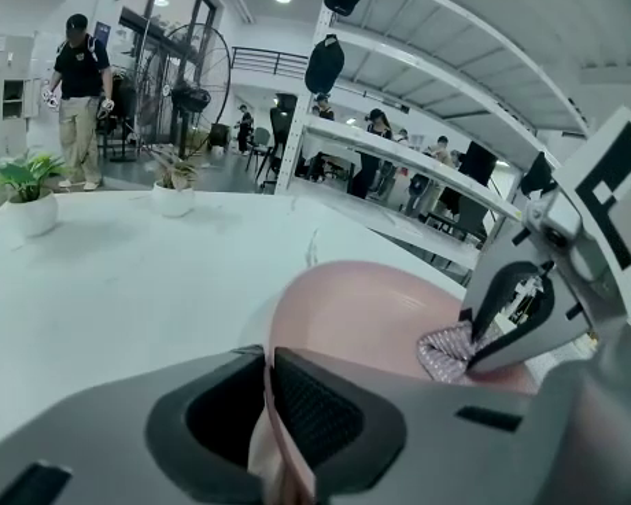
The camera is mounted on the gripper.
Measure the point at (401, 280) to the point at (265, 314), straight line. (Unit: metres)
0.164
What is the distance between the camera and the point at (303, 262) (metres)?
0.261
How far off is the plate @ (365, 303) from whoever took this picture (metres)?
0.213
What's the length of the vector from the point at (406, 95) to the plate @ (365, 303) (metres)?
1.541
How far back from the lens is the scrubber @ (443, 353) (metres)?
0.148
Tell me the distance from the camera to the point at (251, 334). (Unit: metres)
0.142
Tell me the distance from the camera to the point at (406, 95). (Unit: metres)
1.158
